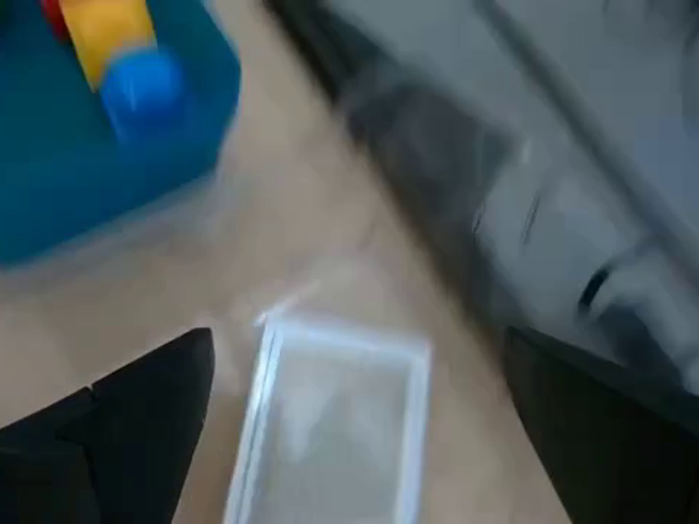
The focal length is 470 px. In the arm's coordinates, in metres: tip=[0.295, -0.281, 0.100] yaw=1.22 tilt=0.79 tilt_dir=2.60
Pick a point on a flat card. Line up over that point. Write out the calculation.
Flat card: at (331, 422)
Going straight down, the gripper lands at: (301, 392)
Offset right in the picture ≈ 0.010 m
Offset up in the picture ≈ -0.011 m
Picture right, in the arm's axes = (cos(yaw), sin(yaw)) = (cos(1.22), sin(1.22)) = (0.344, 0.939)
Picture up, in the arm's axes = (-sin(yaw), cos(yaw)) = (-0.939, 0.344)
Move = offset right × picture right + offset up × picture up = 0.010 × (0.344, 0.939) + (-0.011) × (-0.939, 0.344) = (0.014, 0.006) m
Target = tip + move = (0.295, -0.281) + (0.014, 0.006) = (0.309, -0.275) m
Length of the move = √(0.014² + 0.006²) = 0.015 m
Lined up to begin with (within 0.02 m)? 0.015 < 0.02, so yes
